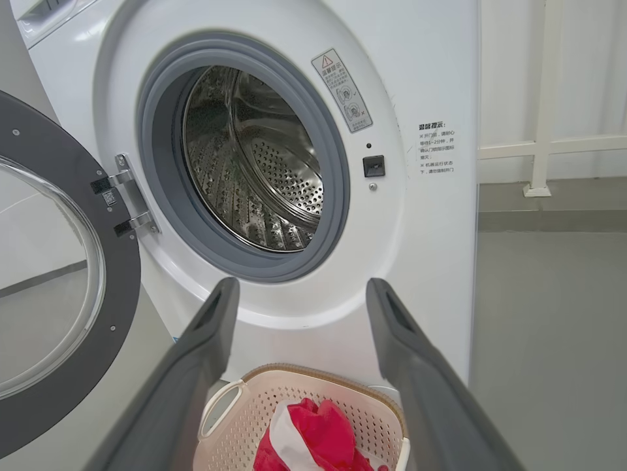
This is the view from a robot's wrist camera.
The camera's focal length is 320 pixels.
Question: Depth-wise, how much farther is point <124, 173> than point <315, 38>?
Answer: 18 cm.

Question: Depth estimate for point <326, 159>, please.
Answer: 37 cm.

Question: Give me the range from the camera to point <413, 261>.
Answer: 37 cm.

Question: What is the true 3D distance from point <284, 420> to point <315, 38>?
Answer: 44 cm.

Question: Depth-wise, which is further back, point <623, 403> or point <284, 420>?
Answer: Point <623, 403>.

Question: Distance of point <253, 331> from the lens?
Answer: 55 cm.

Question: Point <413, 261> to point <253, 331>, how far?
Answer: 31 cm.

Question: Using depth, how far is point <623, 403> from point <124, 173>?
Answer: 91 cm.

